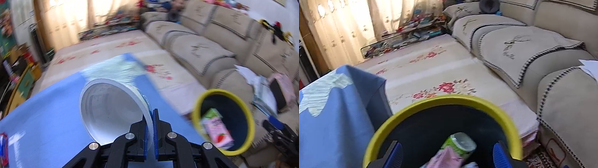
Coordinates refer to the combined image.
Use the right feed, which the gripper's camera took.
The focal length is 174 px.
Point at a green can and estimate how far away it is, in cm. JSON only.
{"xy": [460, 142], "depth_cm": 32.5}
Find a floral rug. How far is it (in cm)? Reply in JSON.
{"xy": [435, 74], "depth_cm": 147.2}
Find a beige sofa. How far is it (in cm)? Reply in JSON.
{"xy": [575, 74], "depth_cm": 59.6}
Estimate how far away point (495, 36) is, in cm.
114.0
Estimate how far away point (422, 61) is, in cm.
175.4
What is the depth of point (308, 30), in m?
1.996
